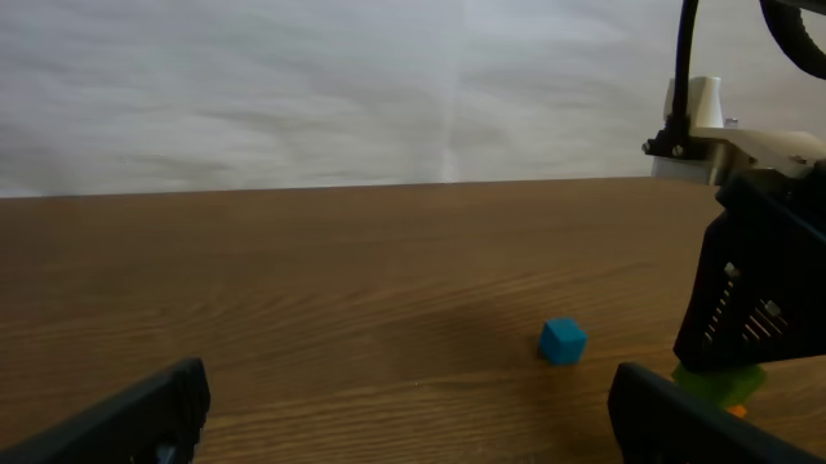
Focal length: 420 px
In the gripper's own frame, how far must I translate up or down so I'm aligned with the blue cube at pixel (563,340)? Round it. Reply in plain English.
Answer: Move the gripper 6in down.
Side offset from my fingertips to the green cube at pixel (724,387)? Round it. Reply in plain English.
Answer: For the green cube at pixel (724,387): 6in right.
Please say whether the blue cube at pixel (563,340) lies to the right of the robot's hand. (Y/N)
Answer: Y
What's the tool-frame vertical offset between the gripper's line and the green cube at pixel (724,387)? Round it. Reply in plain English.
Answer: Shift 4in down to line up.
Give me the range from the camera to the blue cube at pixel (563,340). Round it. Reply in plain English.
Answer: I'd say 13in.
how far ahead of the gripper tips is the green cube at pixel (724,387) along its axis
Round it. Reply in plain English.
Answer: Approx. 4in.
